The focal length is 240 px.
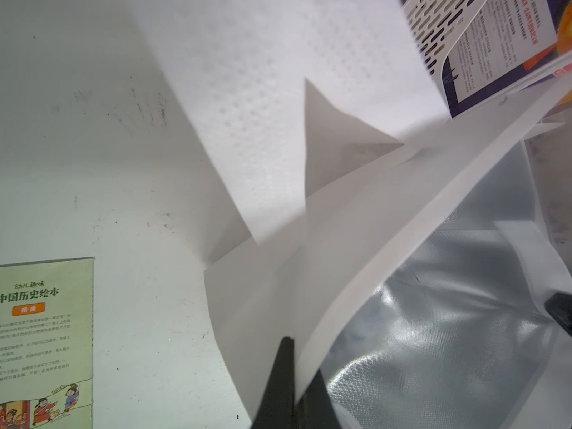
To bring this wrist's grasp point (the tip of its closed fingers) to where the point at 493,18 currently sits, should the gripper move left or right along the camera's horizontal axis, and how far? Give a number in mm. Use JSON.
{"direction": "right", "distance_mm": 302}

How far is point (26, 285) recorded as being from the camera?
0.30 metres

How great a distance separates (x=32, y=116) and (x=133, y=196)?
6.03 inches

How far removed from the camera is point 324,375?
0.887ft

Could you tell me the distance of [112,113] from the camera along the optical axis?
1.143 feet

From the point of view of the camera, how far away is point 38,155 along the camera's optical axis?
1.048 ft

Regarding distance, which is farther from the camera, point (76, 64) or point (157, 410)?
point (76, 64)

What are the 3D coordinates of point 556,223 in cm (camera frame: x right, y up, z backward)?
(71.9, -2.3, -60.7)

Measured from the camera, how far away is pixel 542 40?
0.950 feet

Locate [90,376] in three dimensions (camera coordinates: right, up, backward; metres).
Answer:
(-0.232, -0.181, -0.299)

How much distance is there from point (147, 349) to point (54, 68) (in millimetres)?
374

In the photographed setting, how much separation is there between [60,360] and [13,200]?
189mm

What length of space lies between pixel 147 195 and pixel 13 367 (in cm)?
22.4

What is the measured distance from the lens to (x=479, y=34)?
1.170ft

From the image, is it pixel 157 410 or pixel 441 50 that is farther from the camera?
pixel 441 50

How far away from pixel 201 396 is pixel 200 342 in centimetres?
6.3

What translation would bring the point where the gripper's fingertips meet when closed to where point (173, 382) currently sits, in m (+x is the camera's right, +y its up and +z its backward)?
(-0.149, -0.154, -0.224)

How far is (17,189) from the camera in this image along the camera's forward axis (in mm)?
309

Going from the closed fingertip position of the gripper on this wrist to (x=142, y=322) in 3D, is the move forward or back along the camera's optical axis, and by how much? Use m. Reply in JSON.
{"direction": "forward", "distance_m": 0.225}

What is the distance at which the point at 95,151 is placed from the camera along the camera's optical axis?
33.6 cm

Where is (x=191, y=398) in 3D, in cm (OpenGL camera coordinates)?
(-12.2, -22.5, -32.2)

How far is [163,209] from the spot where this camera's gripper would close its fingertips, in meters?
0.31

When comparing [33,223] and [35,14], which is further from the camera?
[35,14]

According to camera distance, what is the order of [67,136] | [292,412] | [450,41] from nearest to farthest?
[292,412] < [67,136] < [450,41]

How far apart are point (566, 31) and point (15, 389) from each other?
2.425ft

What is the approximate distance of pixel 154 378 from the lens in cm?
31.6

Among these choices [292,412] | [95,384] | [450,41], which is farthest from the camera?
[450,41]
